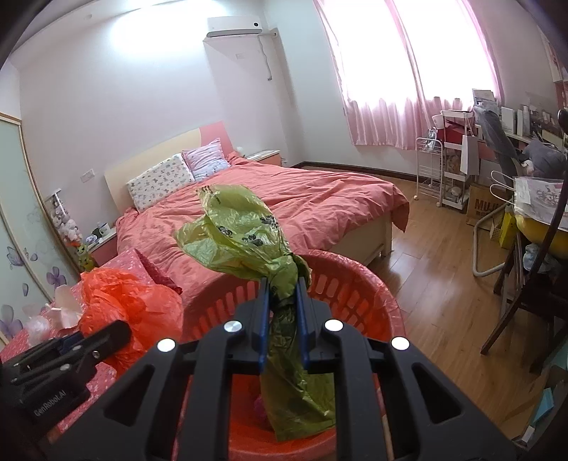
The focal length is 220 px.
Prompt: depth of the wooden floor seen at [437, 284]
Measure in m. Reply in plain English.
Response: The distance between the lens and the wooden floor seen at [437, 284] is 0.942m.

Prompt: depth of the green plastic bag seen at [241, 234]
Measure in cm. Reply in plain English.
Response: The distance between the lens and the green plastic bag seen at [241, 234] is 12.9cm.

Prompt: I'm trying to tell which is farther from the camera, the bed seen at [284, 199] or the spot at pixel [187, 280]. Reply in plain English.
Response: In terms of distance to the camera, between the bed seen at [284, 199] and the spot at pixel [187, 280] the larger belongs to the bed seen at [284, 199].

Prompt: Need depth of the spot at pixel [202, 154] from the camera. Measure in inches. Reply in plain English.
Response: The camera is separated from the spot at pixel [202, 154] by 85.3in.

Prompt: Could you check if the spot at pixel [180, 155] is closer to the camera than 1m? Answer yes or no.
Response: no

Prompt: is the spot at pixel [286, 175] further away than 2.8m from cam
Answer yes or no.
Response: no

